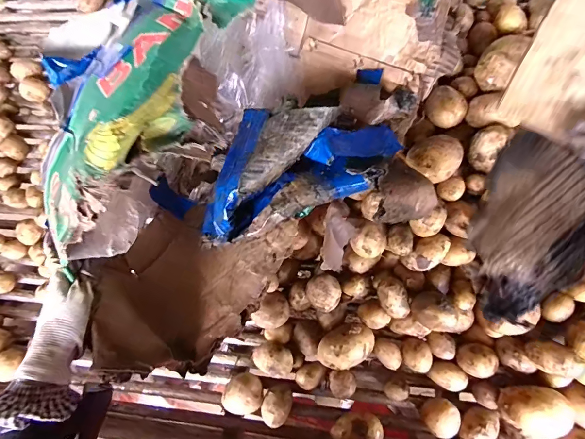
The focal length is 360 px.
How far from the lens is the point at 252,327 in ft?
1.876

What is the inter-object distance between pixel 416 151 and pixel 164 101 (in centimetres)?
32.0

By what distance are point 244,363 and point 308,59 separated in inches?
18.20

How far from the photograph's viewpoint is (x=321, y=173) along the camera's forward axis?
413 millimetres

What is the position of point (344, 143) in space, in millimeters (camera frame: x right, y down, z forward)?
(59, -84, 405)

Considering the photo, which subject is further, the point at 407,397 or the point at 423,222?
the point at 407,397

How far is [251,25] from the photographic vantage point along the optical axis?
519mm

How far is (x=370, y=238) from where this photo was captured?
1.563ft

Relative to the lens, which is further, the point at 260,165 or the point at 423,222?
the point at 423,222

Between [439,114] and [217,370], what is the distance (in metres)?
0.502

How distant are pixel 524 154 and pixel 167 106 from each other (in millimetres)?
324

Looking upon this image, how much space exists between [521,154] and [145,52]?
1.202ft

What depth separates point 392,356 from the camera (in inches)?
20.31

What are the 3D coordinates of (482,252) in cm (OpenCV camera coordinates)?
(16.4, 2.9, 31.4)

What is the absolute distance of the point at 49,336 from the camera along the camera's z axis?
0.365m

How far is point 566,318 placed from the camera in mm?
447

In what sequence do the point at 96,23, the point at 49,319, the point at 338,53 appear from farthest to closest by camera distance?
1. the point at 338,53
2. the point at 96,23
3. the point at 49,319

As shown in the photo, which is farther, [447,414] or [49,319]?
[447,414]

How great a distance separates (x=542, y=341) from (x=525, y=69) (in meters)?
0.336

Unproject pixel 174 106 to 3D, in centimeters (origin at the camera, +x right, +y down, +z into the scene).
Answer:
(-9.4, -9.0, 28.8)

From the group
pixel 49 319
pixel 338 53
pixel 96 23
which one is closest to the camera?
pixel 49 319

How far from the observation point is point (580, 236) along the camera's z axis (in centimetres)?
29.0

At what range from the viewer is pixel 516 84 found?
0.306 m
